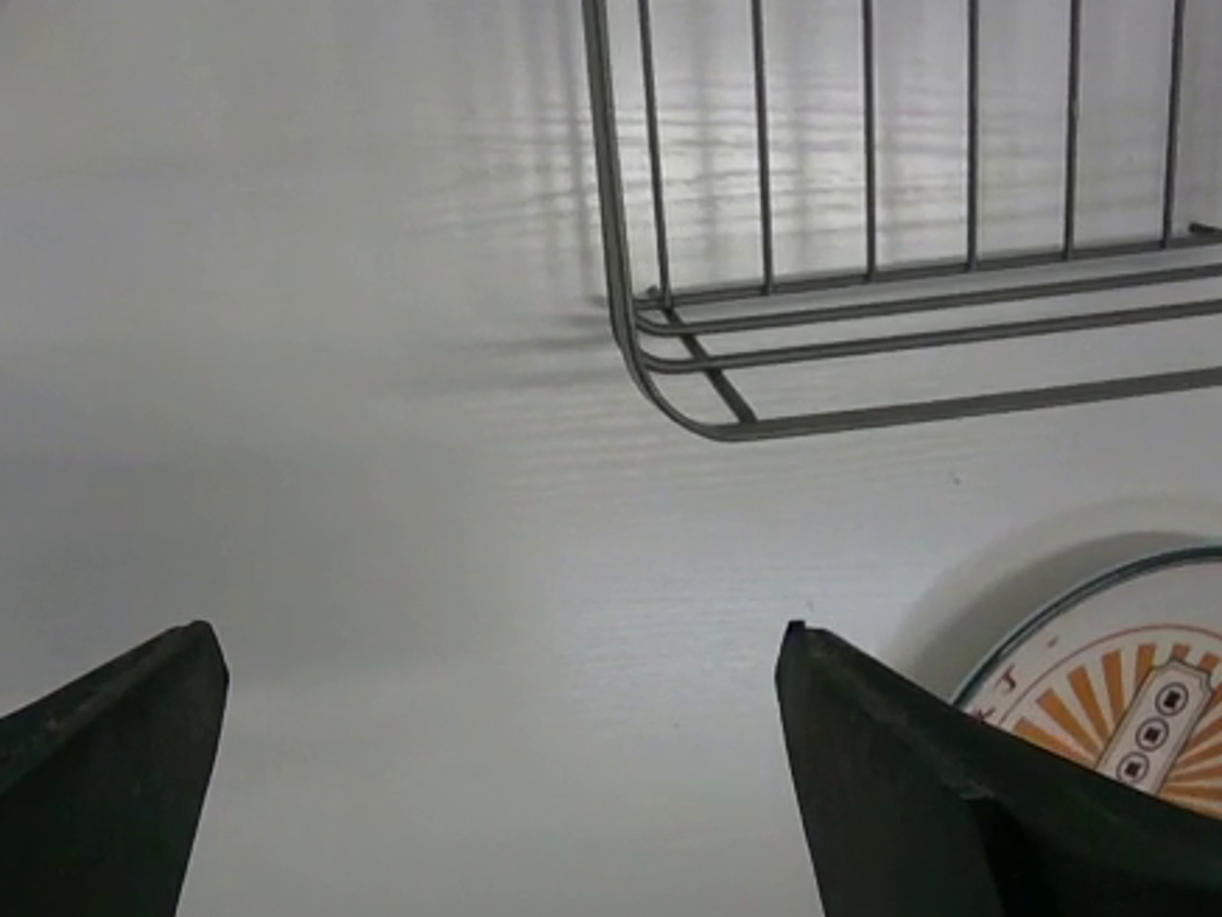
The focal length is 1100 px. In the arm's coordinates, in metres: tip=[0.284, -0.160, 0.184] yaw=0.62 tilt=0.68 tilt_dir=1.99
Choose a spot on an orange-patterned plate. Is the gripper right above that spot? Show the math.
Orange-patterned plate: pixel (1220, 677)
Going straight down, the gripper lands at: (421, 451)
Error right in the picture ≈ 0.277 m
Error up in the picture ≈ -0.089 m
Picture right, in the arm's axes = (cos(yaw), sin(yaw)) = (cos(0.62), sin(0.62)) = (0.814, 0.581)
Picture up, in the arm's axes = (-sin(yaw), cos(yaw)) = (-0.581, 0.814)
Move = error right × picture right + error up × picture up = 0.277 × (0.814, 0.581) + (-0.089) × (-0.581, 0.814) = (0.277, 0.088) m
New position = tip + move = (0.284, -0.160) + (0.277, 0.088) = (0.561, -0.072) m
Distance to move = √(0.277² + 0.088²) = 0.291 m
Lined up (within 0.02 m)? 0.291 ≥ 0.02, so no
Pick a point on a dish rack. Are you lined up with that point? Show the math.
Dish rack: pixel (996, 132)
Going straight down, the gripper lands at: (421, 451)
Error right in the picture ≈ 0.169 m
Error up in the picture ≈ 0.091 m
Picture right, in the arm's axes = (cos(yaw), sin(yaw)) = (cos(0.62), sin(0.62)) = (0.814, 0.581)
Picture up, in the arm's axes = (-sin(yaw), cos(yaw)) = (-0.581, 0.814)
Move = error right × picture right + error up × picture up = 0.169 × (0.814, 0.581) + 0.091 × (-0.581, 0.814) = (0.085, 0.172) m
New position = tip + move = (0.284, -0.160) + (0.085, 0.172) = (0.369, 0.012) m
Distance to move = √(0.085² + 0.172²) = 0.192 m
Lined up (within 0.02 m)? 0.192 ≥ 0.02, so no
